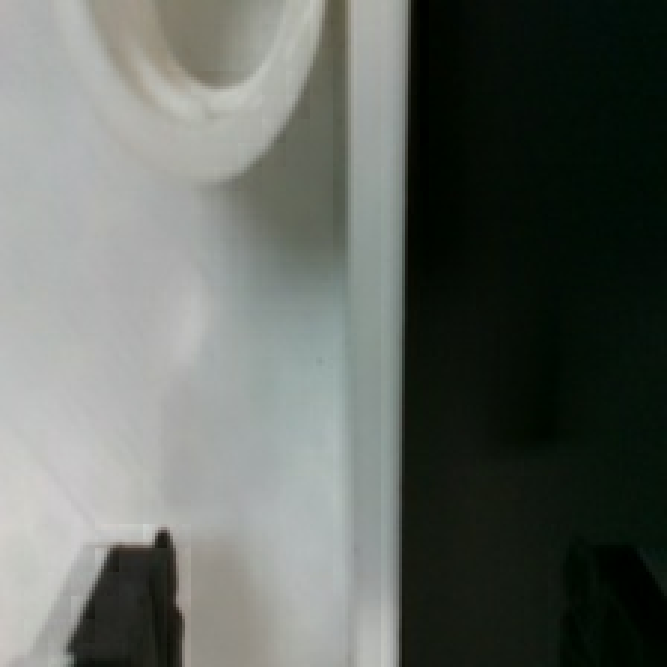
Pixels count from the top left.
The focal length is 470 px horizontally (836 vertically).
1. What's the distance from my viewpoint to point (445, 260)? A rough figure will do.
9 cm
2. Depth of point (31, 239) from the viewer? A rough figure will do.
9 cm
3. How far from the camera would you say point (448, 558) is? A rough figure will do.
10 cm
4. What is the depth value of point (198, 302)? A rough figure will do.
9 cm
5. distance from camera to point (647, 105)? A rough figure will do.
9 cm
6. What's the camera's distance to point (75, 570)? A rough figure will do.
10 cm
